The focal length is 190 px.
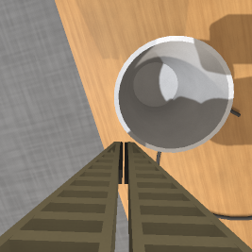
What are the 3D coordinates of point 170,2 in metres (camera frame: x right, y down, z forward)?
(0.044, -0.123, 0.175)

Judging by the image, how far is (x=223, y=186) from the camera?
239 mm

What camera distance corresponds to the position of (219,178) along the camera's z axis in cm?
23.6

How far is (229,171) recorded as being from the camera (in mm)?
233

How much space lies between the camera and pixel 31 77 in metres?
0.202

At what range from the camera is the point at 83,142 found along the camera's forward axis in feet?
0.741

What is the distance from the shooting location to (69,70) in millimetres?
199

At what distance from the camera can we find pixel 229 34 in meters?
0.184

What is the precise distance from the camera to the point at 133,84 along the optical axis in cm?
19.8

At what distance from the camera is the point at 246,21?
0.180 m
